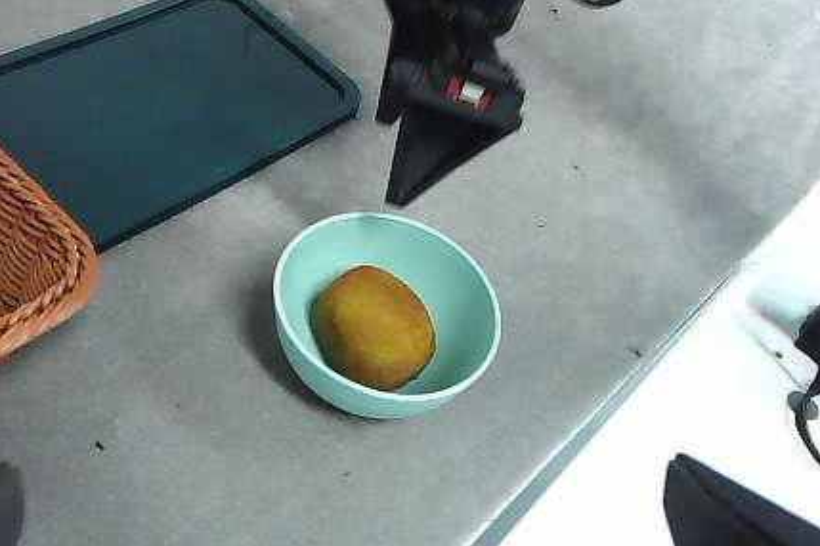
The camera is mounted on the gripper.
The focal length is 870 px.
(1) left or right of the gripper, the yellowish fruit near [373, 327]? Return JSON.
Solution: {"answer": "right"}
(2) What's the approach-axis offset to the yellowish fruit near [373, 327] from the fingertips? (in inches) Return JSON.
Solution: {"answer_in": 12.1}
